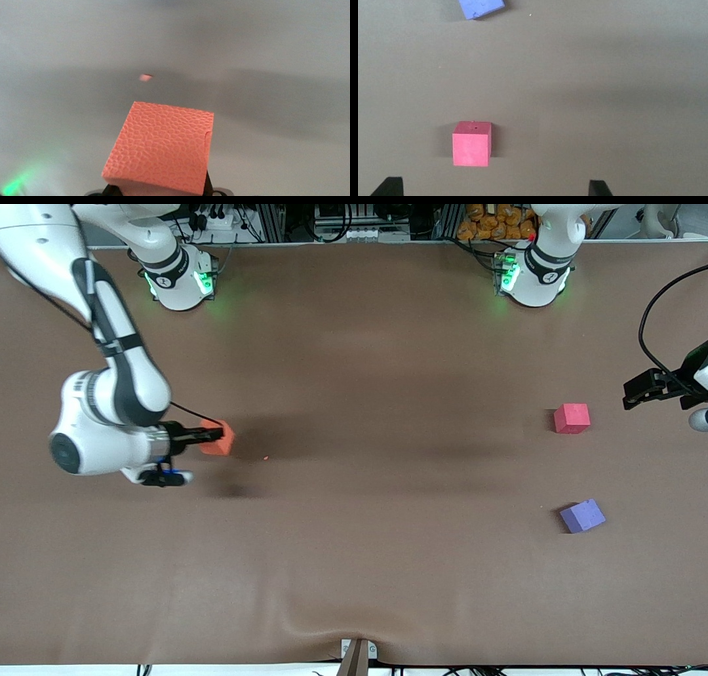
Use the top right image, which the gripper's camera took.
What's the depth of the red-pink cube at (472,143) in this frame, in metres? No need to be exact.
0.52 m.
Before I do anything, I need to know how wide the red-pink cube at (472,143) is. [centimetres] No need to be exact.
6 cm.
